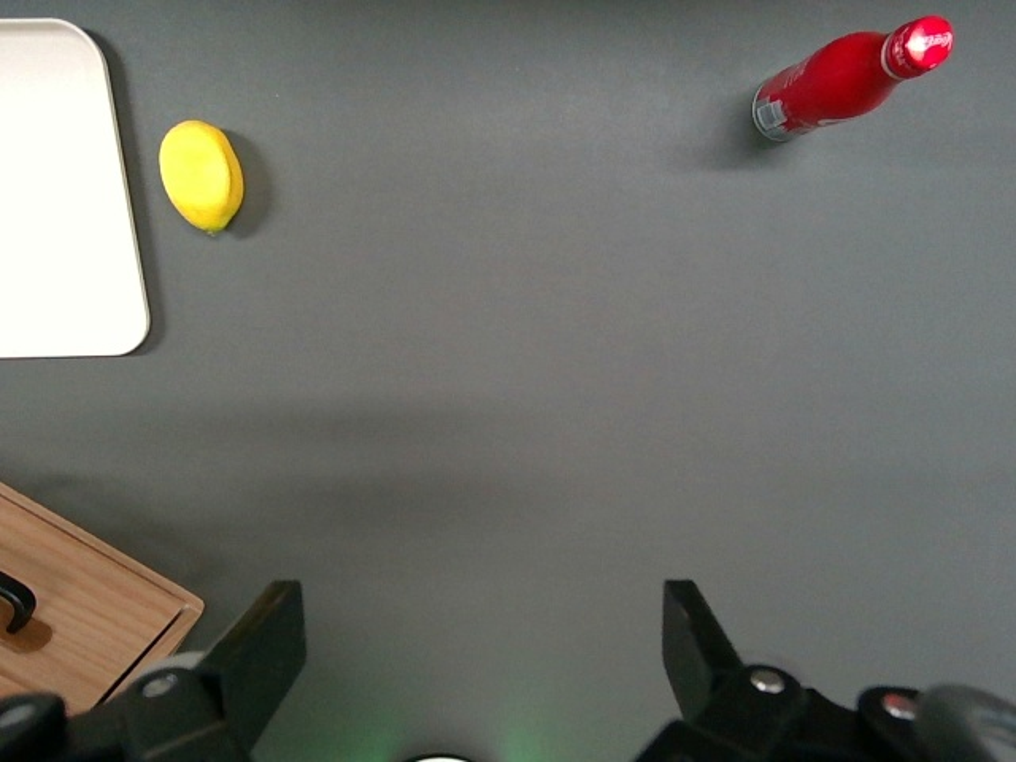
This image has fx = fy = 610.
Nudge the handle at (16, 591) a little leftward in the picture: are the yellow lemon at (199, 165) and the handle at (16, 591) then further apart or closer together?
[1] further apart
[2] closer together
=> 1
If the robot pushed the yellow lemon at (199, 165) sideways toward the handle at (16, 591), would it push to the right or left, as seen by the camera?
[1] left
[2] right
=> 1
